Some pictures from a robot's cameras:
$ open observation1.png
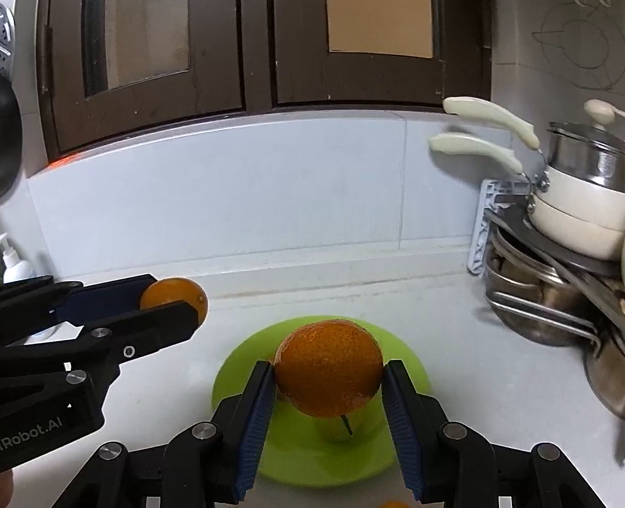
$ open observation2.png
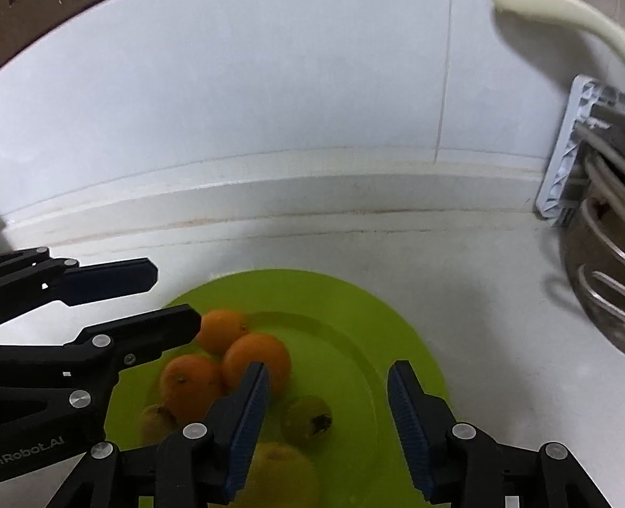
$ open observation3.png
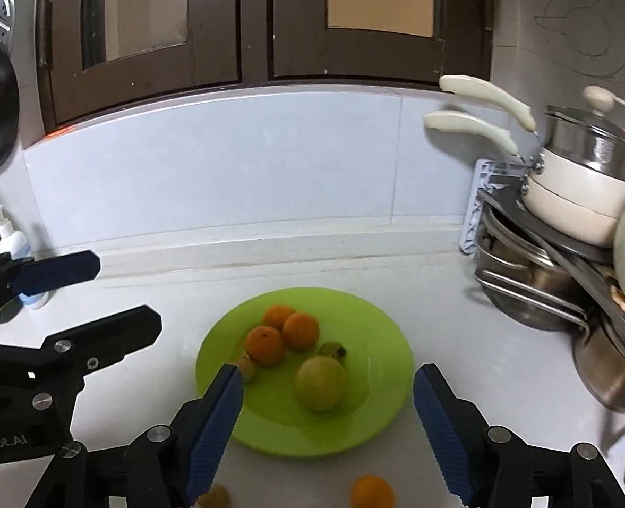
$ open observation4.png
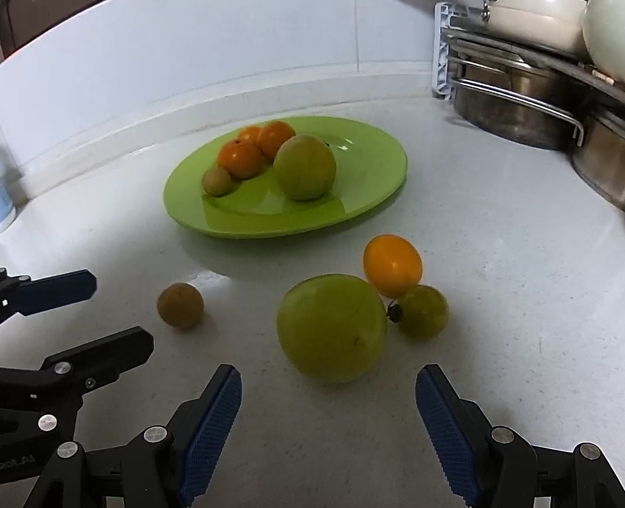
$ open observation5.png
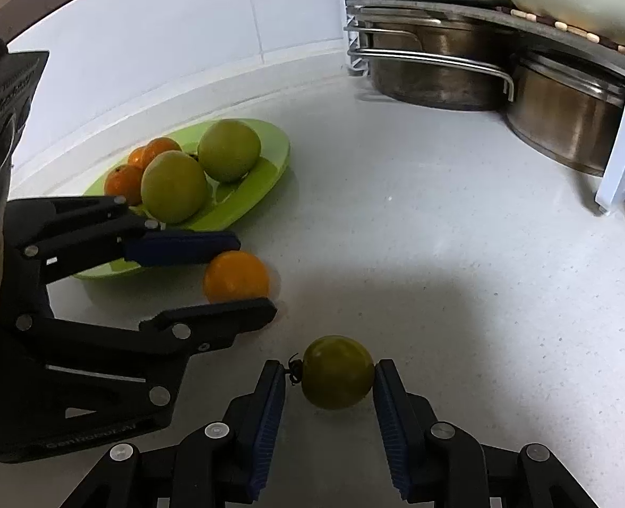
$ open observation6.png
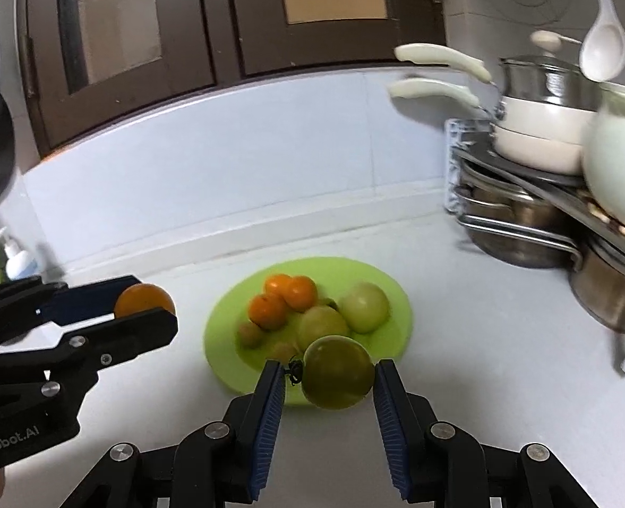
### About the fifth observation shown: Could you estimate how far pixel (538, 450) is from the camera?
5.6 cm.

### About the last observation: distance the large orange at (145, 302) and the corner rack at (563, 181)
40.9 cm.

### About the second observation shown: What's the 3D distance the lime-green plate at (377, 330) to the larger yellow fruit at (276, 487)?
11.9 cm.

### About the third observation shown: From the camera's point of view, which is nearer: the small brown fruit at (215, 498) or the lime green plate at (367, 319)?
The small brown fruit.

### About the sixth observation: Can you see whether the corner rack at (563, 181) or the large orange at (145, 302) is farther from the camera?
The corner rack.

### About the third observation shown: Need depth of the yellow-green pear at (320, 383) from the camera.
26.3 cm.

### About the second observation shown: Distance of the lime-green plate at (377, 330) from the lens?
20.3 cm.

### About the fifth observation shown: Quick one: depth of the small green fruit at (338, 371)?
10.8 cm.

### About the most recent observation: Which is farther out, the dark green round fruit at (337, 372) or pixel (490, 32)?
Pixel (490, 32).

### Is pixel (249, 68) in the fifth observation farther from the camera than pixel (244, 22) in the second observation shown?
Yes.

